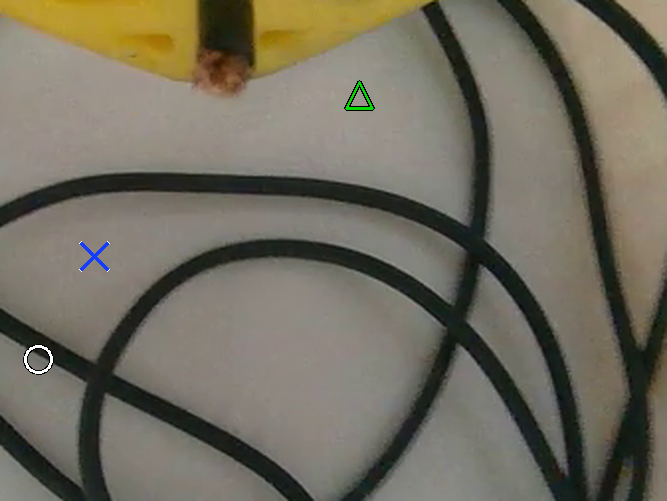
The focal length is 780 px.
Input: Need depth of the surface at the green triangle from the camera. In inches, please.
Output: 5.5
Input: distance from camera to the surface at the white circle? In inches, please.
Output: 4.5
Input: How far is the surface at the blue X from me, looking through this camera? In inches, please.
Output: 4.7
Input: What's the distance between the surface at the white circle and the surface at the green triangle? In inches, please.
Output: 2.8
